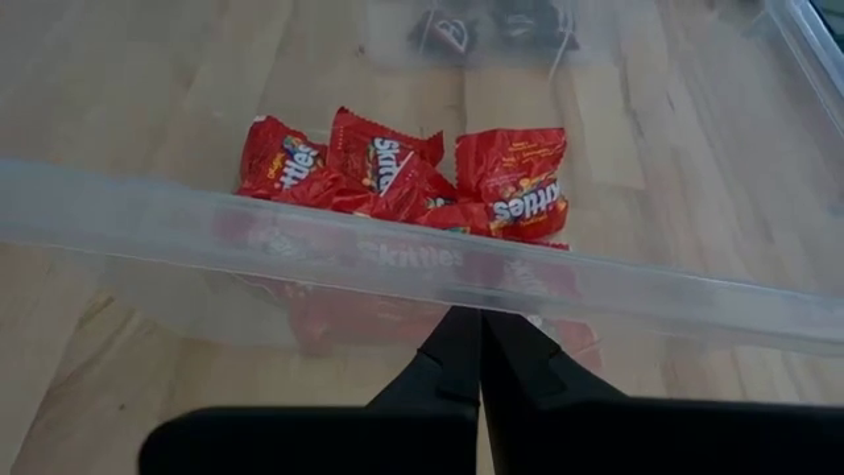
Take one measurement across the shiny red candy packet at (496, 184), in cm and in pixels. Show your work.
Real span ≈ 6.0 cm
Edge pixels: (458, 185), (558, 183)
Apparent span = sqrt((558 - 458)^2 + (185 - 183)^2) = 100 px
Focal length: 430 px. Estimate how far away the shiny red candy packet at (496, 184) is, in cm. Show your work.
Depth = focal length * real span / apparent span = 430 * 6.0 / 100 = 25.8 cm
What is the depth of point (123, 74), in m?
0.271
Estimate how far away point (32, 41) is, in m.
0.269
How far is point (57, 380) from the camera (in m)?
0.184
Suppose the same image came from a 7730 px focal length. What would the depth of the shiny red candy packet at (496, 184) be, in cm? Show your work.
Depth = focal length * real span / apparent span = 7730 * 6.0 / 100 = 463.8 cm
